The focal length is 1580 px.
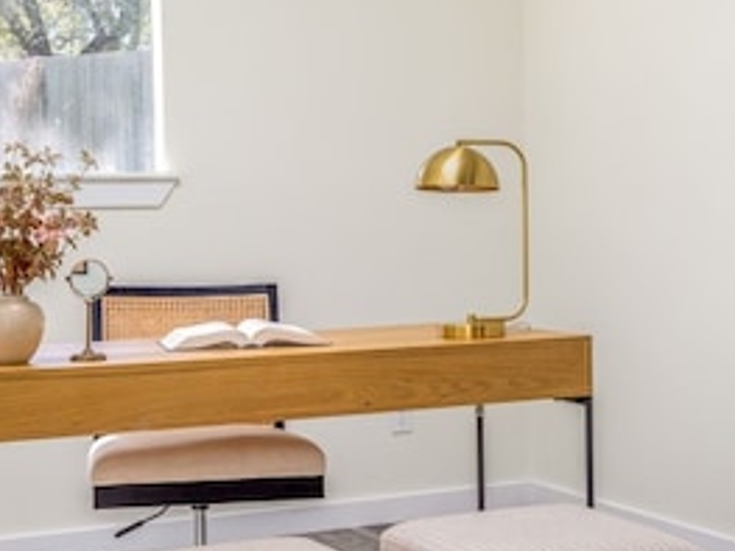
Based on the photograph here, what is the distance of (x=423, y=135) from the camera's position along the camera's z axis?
5.10 meters

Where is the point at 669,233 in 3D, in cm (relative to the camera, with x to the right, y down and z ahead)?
(88, -12, 457)

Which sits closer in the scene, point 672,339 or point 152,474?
point 152,474

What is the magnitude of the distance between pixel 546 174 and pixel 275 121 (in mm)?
927

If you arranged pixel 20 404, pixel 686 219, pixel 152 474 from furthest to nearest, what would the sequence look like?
pixel 686 219
pixel 152 474
pixel 20 404

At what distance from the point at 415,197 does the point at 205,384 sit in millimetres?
2145

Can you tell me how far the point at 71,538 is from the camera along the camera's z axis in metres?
4.62

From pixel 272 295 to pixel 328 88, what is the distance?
34.7 inches

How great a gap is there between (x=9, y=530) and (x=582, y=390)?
187cm

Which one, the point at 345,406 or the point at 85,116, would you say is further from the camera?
the point at 85,116

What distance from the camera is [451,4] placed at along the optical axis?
513cm

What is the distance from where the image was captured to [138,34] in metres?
4.72

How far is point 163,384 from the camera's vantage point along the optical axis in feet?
9.93

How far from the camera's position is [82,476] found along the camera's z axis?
4.63 meters

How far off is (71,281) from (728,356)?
1962mm

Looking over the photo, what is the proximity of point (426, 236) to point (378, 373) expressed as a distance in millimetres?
1928

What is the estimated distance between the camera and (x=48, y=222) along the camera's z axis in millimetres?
3071

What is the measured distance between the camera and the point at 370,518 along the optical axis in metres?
5.02

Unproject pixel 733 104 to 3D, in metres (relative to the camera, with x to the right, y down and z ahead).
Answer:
(1.01, -0.47, 4.30)

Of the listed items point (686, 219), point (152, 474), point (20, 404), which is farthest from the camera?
point (686, 219)

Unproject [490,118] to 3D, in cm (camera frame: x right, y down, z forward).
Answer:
(41, -52, 519)

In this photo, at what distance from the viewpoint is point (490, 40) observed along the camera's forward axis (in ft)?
17.0
